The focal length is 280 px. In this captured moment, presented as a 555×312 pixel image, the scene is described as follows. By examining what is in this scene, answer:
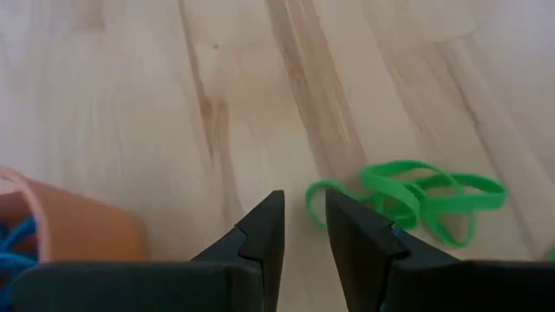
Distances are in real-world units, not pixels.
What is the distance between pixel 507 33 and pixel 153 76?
0.581 ft

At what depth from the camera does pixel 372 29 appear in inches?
5.52

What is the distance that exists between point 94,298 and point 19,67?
20.1 centimetres

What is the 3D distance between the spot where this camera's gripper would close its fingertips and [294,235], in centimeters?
1.9

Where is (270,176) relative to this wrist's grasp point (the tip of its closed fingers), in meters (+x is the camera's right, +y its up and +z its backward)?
(-0.014, 0.011, -0.020)

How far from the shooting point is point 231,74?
14.6 centimetres

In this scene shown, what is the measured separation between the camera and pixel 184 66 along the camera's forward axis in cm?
15.1

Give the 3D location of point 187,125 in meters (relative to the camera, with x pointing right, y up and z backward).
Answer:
(-0.047, 0.017, -0.143)

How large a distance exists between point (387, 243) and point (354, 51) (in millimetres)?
105

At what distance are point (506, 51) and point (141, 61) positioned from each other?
7.23 inches

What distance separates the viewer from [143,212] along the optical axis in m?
0.14

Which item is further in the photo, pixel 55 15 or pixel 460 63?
pixel 55 15

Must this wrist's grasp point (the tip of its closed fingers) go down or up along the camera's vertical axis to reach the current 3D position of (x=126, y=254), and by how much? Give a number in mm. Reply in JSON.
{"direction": "down", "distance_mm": 19}

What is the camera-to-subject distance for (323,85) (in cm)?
13.7

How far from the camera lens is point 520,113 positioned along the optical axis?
0.396 feet

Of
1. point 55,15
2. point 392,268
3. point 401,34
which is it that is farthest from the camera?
point 55,15

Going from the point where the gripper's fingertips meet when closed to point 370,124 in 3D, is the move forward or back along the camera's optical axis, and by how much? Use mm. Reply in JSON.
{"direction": "forward", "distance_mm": 20}

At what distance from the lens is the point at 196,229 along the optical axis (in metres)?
0.13

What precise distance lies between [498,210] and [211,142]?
0.13 metres

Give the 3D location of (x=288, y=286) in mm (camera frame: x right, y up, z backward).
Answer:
(4, -54, -118)

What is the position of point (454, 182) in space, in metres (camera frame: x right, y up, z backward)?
(0.069, -0.009, -0.111)

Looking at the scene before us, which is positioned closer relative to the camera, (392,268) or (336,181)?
(392,268)

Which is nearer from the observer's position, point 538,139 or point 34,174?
point 538,139

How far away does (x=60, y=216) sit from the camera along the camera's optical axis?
3.16 inches

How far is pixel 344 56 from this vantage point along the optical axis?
0.14 meters

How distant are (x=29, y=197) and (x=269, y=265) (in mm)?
69

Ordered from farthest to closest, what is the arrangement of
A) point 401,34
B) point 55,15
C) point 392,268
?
point 55,15, point 401,34, point 392,268
